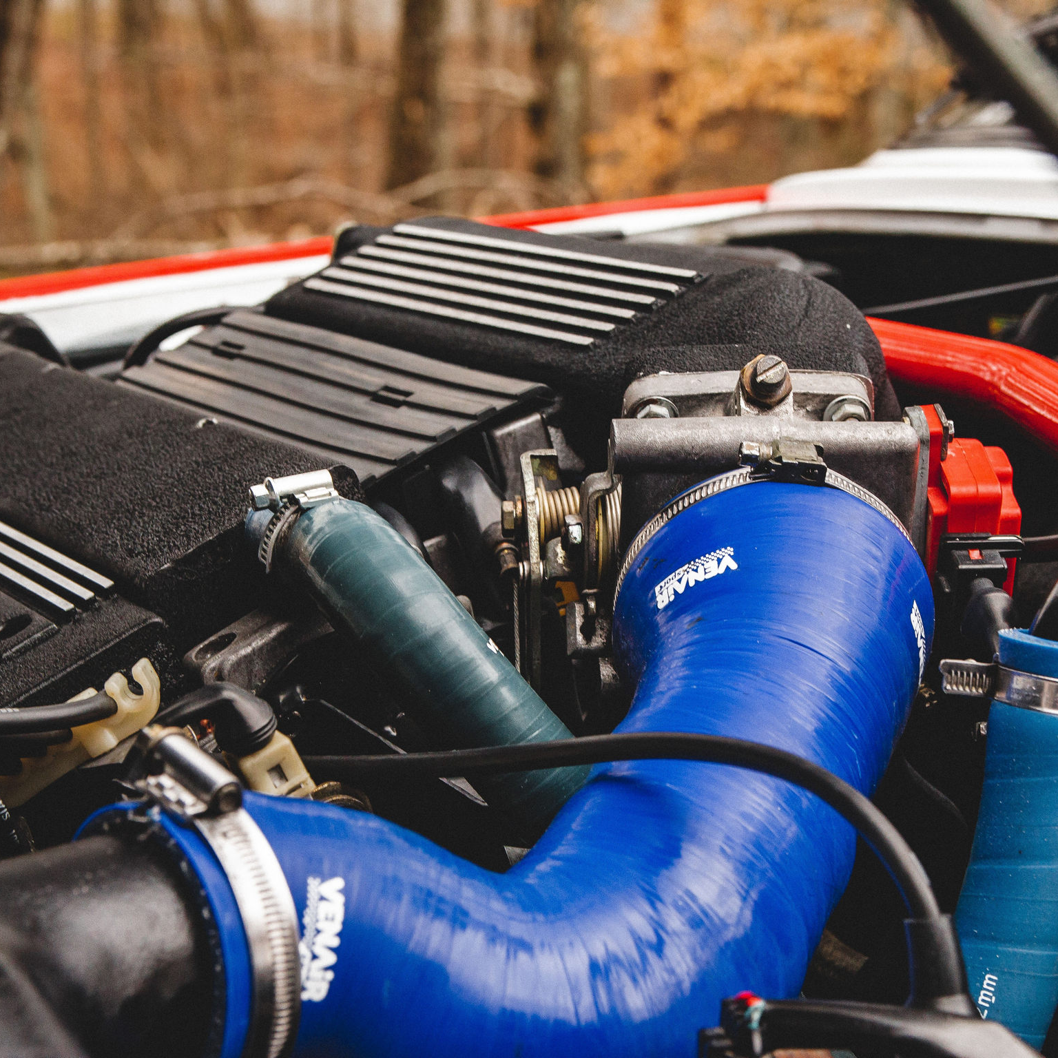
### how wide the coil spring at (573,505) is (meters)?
about 0.024 m

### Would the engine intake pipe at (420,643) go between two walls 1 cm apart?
no

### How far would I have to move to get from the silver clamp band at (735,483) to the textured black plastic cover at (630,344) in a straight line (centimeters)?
about 10.7 cm

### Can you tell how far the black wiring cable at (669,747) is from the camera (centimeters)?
about 31.9 cm

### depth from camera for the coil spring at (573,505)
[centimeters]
about 43.8 cm

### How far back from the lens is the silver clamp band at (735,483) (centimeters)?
about 39.6 cm

